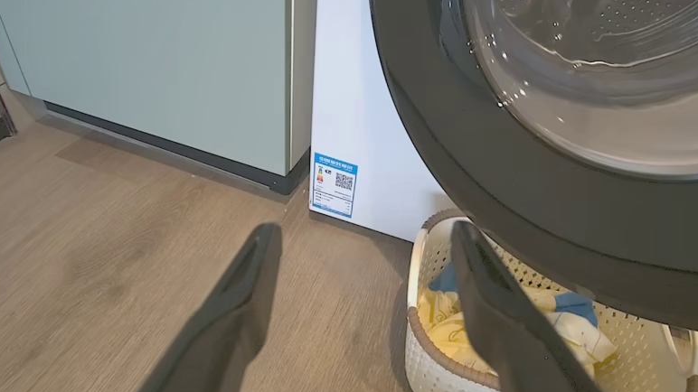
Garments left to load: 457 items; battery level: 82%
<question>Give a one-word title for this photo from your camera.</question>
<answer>Laundry</answer>
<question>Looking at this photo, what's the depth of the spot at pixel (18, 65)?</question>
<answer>76.4 centimetres.</answer>
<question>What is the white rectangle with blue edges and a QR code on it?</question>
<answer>A sticker label</answer>
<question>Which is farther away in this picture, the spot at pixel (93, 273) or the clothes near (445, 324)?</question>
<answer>The spot at pixel (93, 273).</answer>
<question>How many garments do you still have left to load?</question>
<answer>There are 457 garments left to load.</answer>
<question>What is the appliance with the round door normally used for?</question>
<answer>Washing clothes</answer>
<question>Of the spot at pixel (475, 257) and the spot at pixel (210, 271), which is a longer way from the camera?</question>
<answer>The spot at pixel (210, 271).</answer>
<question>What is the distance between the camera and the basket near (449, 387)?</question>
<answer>45.1 centimetres.</answer>
